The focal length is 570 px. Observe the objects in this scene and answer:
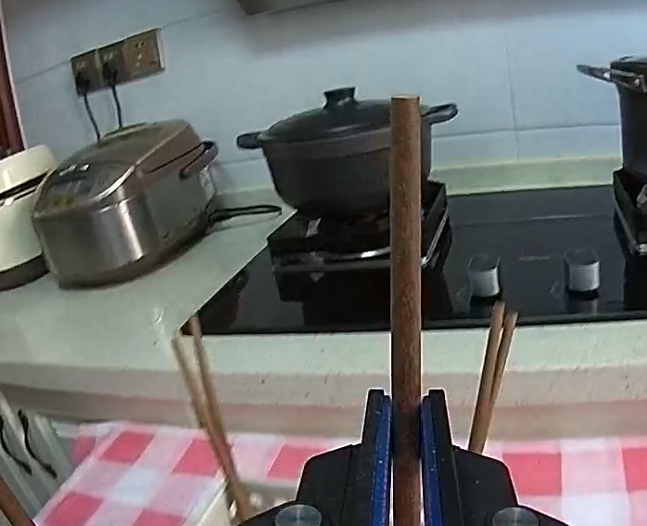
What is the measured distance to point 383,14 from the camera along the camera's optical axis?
0.940 m

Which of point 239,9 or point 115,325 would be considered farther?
point 239,9

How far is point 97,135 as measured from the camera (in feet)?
4.004

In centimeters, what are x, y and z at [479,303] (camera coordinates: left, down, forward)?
(-15.9, 4.2, 57.1)

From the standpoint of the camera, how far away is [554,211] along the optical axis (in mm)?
783

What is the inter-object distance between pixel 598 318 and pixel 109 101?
3.567 feet

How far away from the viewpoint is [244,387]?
1.824ft

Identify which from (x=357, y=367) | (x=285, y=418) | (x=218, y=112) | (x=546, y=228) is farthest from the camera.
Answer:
(x=218, y=112)

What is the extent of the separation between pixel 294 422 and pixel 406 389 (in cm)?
48.1

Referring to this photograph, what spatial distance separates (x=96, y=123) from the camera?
3.976 feet

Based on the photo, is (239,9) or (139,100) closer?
(239,9)

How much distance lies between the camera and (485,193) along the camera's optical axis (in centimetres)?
91.1

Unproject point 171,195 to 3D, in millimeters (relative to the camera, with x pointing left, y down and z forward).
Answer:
(251, -110, 917)

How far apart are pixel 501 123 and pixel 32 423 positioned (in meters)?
0.916

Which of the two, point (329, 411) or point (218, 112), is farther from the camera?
point (218, 112)

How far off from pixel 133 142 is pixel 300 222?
34.7 centimetres

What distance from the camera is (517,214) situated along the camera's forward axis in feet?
2.609

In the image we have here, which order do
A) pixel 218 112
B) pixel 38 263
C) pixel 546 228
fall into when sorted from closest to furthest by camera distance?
pixel 546 228
pixel 38 263
pixel 218 112

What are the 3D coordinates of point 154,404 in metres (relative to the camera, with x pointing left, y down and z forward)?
(0.201, 0.163, 0.638)

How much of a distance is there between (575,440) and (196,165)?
0.738m

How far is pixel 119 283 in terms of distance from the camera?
887mm

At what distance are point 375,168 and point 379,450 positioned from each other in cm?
61.2

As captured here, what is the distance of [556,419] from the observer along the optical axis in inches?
18.71
